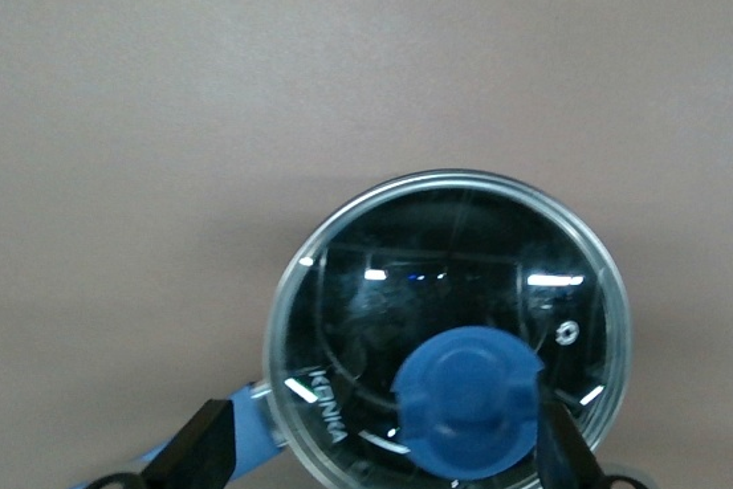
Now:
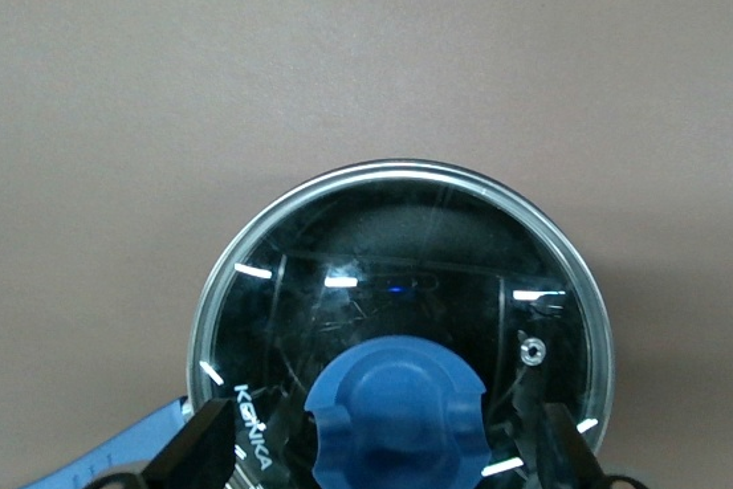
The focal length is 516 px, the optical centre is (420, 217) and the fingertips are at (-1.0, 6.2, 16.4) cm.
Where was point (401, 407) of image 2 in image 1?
[469, 385]
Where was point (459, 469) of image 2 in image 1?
[519, 433]
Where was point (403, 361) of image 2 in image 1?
[469, 346]
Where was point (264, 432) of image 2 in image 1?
[341, 410]
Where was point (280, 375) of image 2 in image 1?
[348, 361]
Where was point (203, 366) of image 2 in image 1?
[280, 355]
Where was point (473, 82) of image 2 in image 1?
[493, 88]
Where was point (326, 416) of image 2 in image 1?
[411, 395]
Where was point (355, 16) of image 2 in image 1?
[385, 27]
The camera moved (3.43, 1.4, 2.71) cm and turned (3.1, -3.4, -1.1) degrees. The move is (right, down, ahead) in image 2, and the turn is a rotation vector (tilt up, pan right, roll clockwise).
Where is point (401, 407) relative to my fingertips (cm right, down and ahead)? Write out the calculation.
Match in image 1: (469, 385)
Lens distortion: small
Corrected for the turn = (469, 385) rotated by (-3.1, 3.4, 1.1) degrees = (498, 419)
Parallax in x = 498 - 401 = 97 px
Pixels from centre = 498 - 420 = 78 px
Depth = (focal length · move right - pixels from centre · move ahead) / parallax = (516 · 3.43 - 78 · 2.71) / 97 = (1769.88 - 211.38) / 97 = 1558.5 / 97 = 16.1 cm
Right of the camera = (x - centre x) · depth / focal length = (401 - 420) · 16.1 / 516 = -0.6 cm
Down from the camera = (y - centre y) · depth / focal length = (407 - 217) · 16.1 / 516 = 5.9 cm
From the fingertips = (right, down, depth) - fingertips = (-0.6, 5.9, 16.1) - (-1.0, 6.2, 16.4) = (0.4, -0.3, -0.3) cm
Between the fingers? yes
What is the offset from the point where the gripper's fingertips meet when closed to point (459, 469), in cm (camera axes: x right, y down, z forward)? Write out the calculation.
Match in image 1: (519, 433)
Lens distortion: small
Corrected for the turn = (519, 433) rotated by (-3.1, 3.4, 1.1) degrees = (549, 472)
Parallax in x = 549 - 459 = 90 px
Pixels from centre = 549 - 420 = 129 px
Depth = (focal length · move right - pixels from centre · move ahead) / parallax = (516 · 3.43 - 129 · 2.71) / 90 = (1769.88 - 349.59) / 90 = 1420.29 / 90 = 15.8 cm
Right of the camera = (x - centre x) · depth / focal length = (459 - 420) · 15.8 / 516 = 1.2 cm
Down from the camera = (y - centre y) · depth / focal length = (469 - 217) · 15.8 / 516 = 7.7 cm
From the fingertips = (right, down, depth) - fingertips = (1.2, 7.7, 15.8) - (-1.0, 6.2, 16.4) = (2.2, 1.5, -0.6) cm
Between the fingers? maybe
